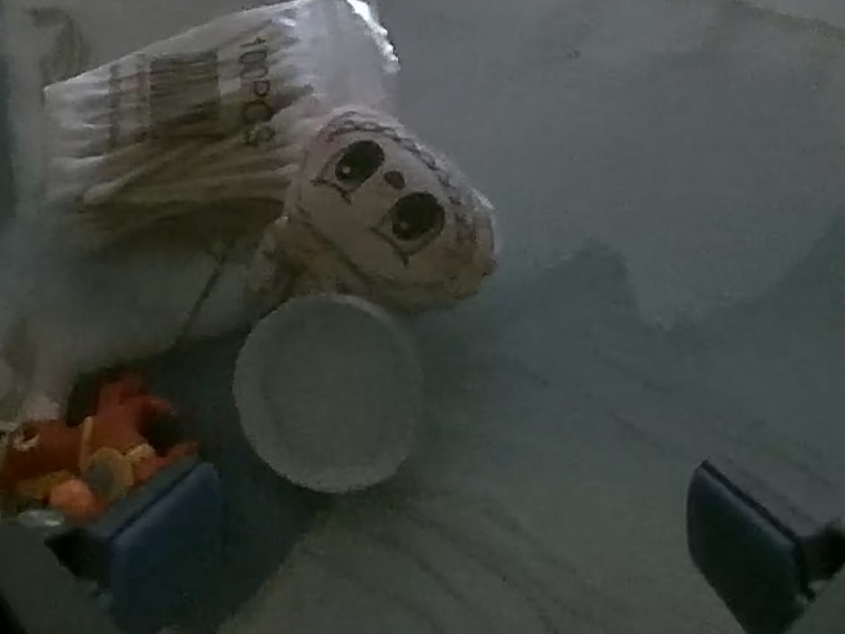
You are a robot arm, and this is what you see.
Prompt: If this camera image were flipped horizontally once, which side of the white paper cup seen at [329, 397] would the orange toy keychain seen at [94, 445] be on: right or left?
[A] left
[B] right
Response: B

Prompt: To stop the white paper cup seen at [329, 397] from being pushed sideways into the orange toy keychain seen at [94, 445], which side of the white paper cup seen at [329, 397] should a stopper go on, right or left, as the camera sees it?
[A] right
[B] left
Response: B

